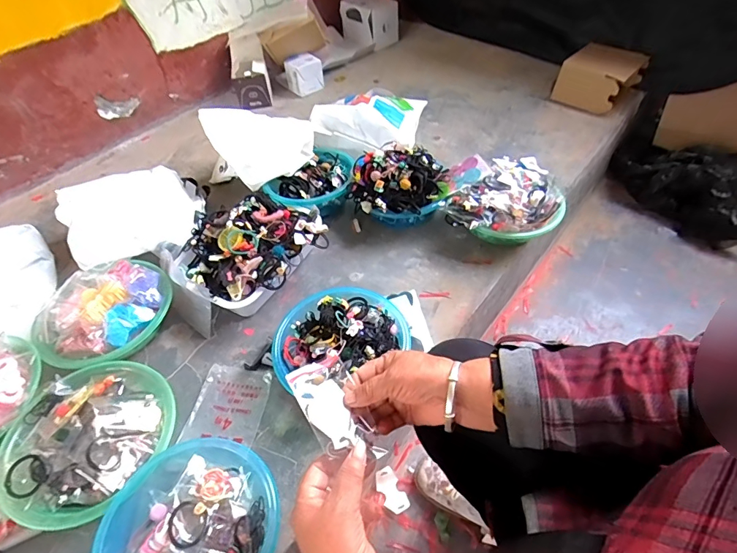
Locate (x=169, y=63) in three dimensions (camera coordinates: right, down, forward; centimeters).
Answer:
(-63.4, -68.1, 133.8)

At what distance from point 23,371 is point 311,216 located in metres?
0.560

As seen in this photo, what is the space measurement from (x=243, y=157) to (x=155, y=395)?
1.942ft

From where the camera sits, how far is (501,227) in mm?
856

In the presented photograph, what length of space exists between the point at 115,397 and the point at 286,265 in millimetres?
349

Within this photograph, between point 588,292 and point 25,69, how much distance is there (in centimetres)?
153.7

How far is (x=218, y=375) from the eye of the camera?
742 millimetres

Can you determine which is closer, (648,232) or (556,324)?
(556,324)

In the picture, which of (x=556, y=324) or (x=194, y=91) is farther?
(x=194, y=91)

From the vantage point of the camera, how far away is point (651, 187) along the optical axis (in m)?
1.199

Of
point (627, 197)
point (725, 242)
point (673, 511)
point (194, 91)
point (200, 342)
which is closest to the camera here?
point (673, 511)

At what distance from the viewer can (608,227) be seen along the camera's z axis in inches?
47.13

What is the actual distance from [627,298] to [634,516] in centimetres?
91.1

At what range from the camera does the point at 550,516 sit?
35.6cm

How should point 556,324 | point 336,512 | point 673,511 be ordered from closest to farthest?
point 673,511 < point 336,512 < point 556,324

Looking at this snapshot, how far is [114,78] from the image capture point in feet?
4.043

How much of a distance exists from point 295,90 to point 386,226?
787 millimetres

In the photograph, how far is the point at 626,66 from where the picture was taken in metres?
1.224

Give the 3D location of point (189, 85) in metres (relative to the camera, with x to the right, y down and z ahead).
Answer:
(-0.605, -0.645, 1.411)

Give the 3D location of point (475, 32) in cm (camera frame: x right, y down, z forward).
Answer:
(42.9, -97.7, 167.7)

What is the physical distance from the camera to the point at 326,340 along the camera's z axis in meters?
0.710

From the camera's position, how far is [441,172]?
36.67 inches

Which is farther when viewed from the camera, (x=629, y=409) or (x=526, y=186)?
(x=526, y=186)
